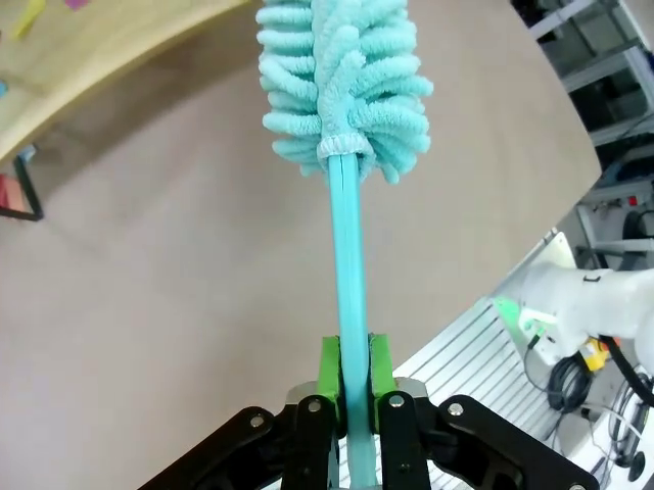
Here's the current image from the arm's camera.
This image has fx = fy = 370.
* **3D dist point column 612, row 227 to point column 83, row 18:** 245.4 cm
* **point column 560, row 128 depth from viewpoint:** 53.3 cm
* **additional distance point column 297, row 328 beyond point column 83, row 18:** 20.9 cm
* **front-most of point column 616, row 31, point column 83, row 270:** Point column 83, row 270
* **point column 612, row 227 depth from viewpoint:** 178.0 cm
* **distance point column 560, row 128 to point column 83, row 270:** 73.7 cm
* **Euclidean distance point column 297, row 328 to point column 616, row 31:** 348.8 cm
